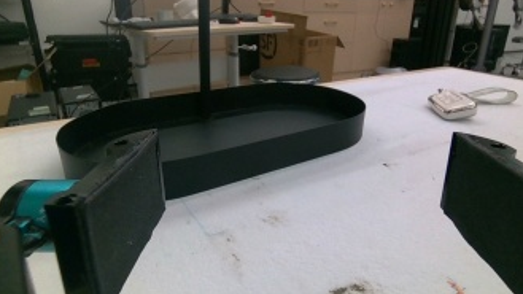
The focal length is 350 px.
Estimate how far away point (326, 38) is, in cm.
223.9
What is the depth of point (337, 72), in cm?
310.3
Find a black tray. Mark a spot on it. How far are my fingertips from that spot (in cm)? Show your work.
Where the fingertips would meet: at (298, 154), depth ≈ 11.4 cm
Black tray: at (274, 126), depth ≈ 38.1 cm
Forward = object depth − fingertip depth = 38.1 − 11.4 = 26.7 cm
Right of the fingertips ≈ -0.4 cm
Down from the fingertips ≈ -1.4 cm
Straight-line distance = √(forward² + right² + down²) = √(26.7² + (-0.4)² + (-1.4)²) = 26.7 cm
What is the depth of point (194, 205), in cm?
23.8
